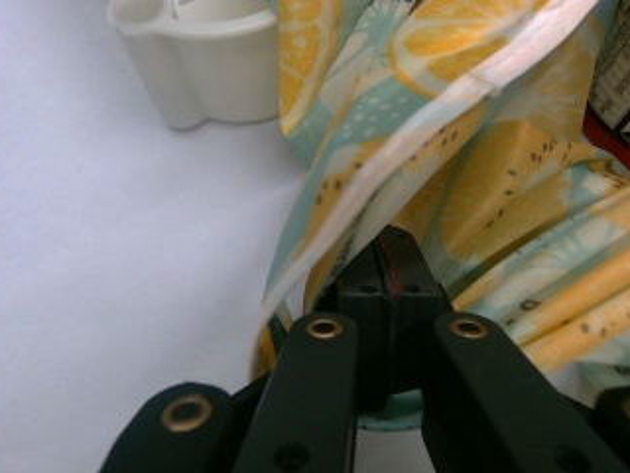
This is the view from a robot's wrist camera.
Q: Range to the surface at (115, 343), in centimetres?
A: roughly 11 centimetres
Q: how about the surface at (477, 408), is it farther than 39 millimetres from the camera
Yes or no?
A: yes
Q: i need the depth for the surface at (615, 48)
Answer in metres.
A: roughly 0.11 metres
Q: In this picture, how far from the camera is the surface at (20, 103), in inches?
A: roughly 6 inches
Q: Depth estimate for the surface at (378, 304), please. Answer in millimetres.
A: roughly 75 millimetres
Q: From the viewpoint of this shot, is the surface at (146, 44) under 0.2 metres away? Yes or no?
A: yes
